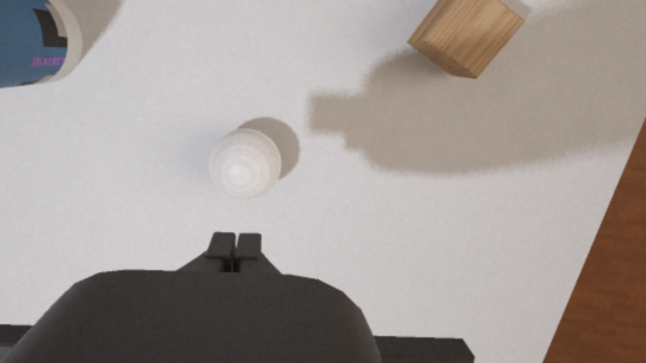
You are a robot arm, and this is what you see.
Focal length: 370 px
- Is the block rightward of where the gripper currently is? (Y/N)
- Y
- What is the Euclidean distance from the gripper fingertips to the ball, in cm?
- 7.8 cm
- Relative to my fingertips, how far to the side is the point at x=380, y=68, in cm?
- right by 7.6 cm
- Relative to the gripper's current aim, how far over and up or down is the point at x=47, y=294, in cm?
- left by 16.0 cm; down by 10.8 cm
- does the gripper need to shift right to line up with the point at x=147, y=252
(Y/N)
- N
